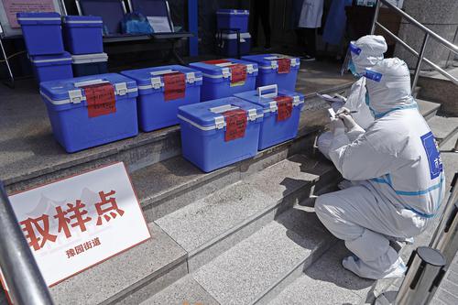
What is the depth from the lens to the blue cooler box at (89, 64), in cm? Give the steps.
Edge pixels: (72, 66), (107, 63)
Physical size across the line of sight ≈ 38.0 cm
Size in pixels = √((107 − 72)² + (66 − 63)²) = 35 px
Focal length ≈ 320 px
Depth = focal length × physical size / size in pixels = 320 × 38.0 / 35 = 347.4 cm
